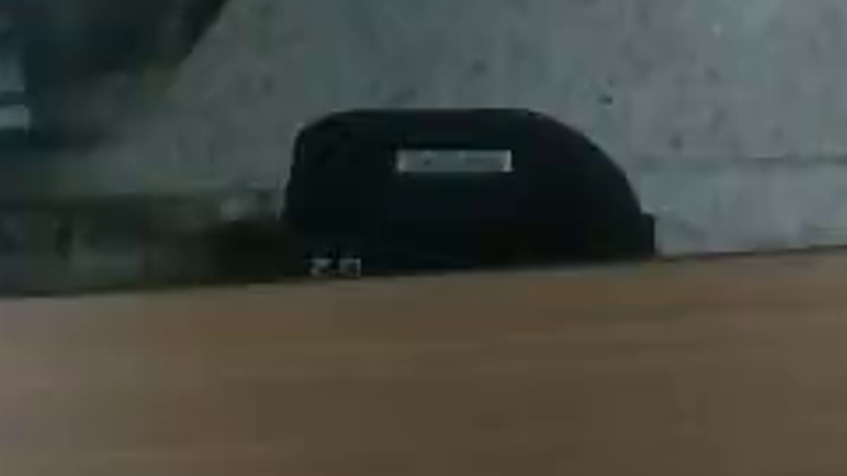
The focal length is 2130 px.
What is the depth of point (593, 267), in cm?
51.4
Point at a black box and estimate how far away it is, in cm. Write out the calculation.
Location: (453, 187)
Endpoints: (285, 192), (635, 192)
Size in the image = 635 − 285 = 350 px
Actual size ≈ 13.8 cm
Depth = focal length × actual size ÷ size in the image = 2130 × 13.8 ÷ 350 = 84.0 cm
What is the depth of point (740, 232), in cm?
123.9
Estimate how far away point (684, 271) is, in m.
0.514
